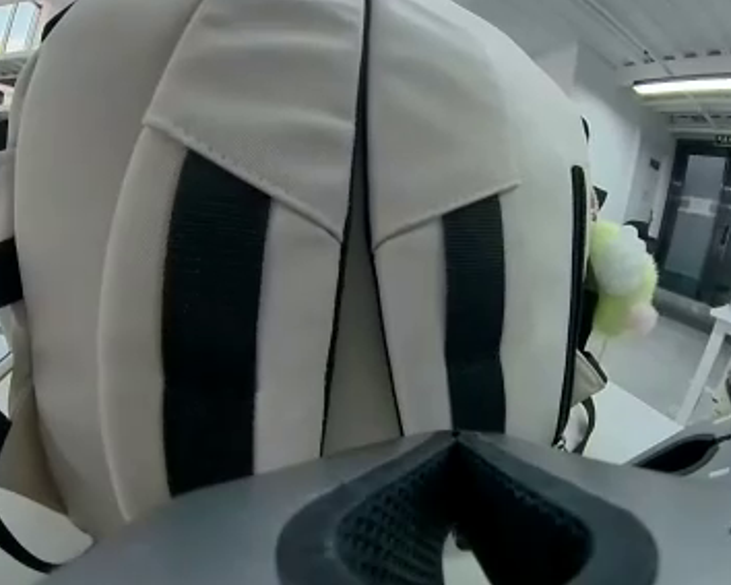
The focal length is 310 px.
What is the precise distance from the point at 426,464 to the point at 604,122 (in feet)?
12.91

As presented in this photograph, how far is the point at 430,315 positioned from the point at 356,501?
62 millimetres

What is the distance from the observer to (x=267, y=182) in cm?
8.8

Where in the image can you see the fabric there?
(475, 313)

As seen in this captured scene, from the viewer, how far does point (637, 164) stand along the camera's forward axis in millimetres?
2789

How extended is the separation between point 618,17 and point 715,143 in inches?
111.74

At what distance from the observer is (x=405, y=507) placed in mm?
78

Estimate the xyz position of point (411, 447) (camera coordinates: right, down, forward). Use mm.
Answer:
(13, 51, 95)

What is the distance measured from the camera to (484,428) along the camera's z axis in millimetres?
116

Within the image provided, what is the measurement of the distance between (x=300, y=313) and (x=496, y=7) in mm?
3436

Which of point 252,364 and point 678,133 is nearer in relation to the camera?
point 252,364

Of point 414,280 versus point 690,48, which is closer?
point 414,280

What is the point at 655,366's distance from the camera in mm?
1816

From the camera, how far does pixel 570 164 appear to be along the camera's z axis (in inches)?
5.79

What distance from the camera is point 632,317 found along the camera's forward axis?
0.17 m

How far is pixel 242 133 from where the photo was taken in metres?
0.09

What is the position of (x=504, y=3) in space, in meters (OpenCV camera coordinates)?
(1.060, -2.599, 1.957)

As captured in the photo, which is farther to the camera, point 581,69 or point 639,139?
point 639,139
